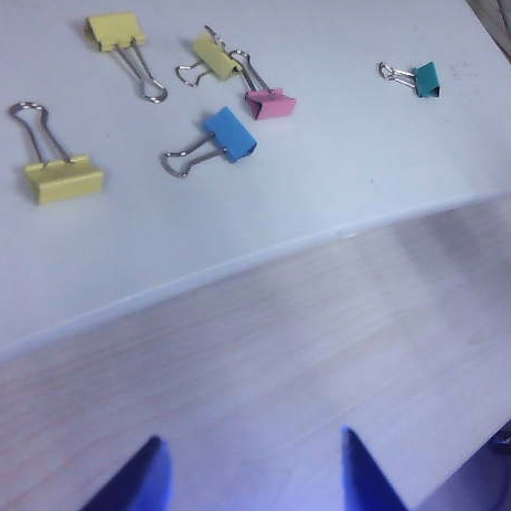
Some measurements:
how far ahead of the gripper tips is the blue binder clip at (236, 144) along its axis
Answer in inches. Close to 7.1 in.
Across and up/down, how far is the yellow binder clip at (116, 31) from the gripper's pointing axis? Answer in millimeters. Go 84 mm left and 52 mm up.
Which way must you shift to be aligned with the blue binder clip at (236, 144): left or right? The blue binder clip at (236, 144)? left.
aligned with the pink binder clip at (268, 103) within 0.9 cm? No.
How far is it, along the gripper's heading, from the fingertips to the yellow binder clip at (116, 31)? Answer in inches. Roughly 7.9 in.
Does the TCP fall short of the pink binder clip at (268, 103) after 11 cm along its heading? Yes.
